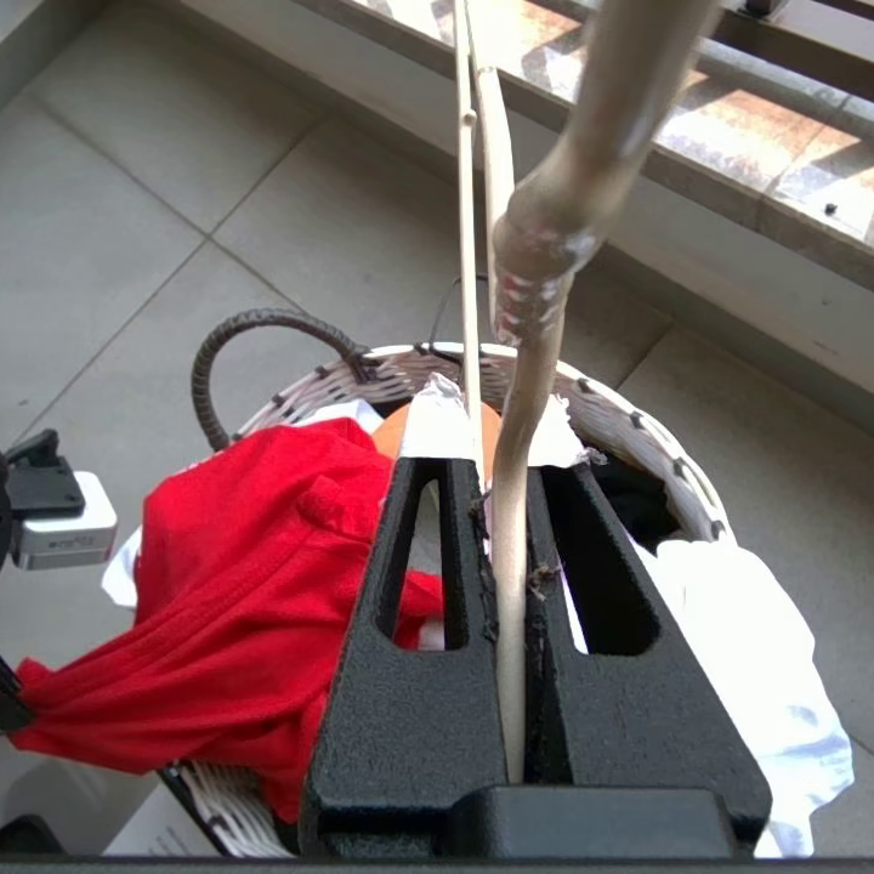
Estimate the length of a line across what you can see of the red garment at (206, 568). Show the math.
Real size ≈ 17.8 cm
Edges: (151, 769), (242, 440)
Size in pixels = √((242 − 151)² + (769 − 440)²) = 341 px
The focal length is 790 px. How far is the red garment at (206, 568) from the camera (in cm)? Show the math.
Distance = focal length × real size ÷ size in pixels = 790 × 17.8 ÷ 341 = 41.2 cm
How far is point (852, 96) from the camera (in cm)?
54.7
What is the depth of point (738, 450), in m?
0.763
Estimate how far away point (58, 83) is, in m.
1.326
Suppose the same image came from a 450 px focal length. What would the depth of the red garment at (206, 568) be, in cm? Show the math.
Distance = focal length × real size ÷ size in pixels = 450 × 17.8 ÷ 341 = 23.5 cm
